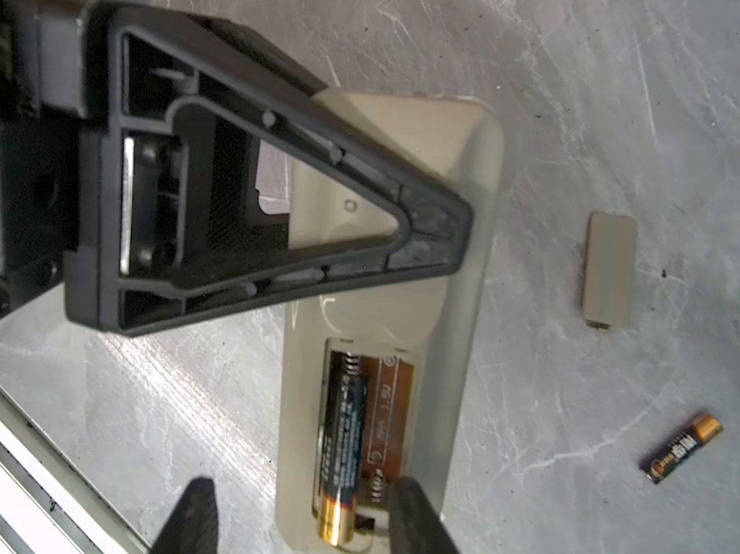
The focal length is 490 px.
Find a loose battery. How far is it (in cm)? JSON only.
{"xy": [682, 446], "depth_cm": 24.7}
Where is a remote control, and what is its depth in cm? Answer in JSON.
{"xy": [458, 285], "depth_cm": 11.5}
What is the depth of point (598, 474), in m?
0.259
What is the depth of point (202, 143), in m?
0.107
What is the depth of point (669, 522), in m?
0.252
